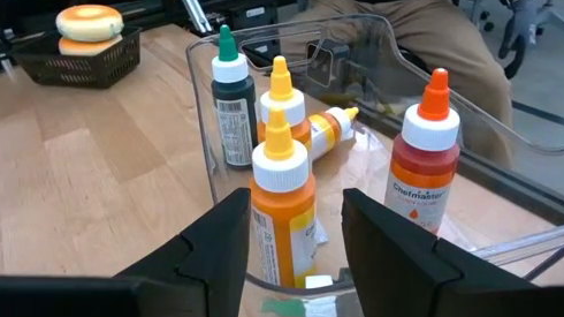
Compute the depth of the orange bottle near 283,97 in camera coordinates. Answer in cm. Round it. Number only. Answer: 22
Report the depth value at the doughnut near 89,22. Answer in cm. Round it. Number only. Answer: 49
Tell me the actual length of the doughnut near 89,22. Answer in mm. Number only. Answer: 84
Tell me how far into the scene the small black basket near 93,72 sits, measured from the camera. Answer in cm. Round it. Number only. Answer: 50
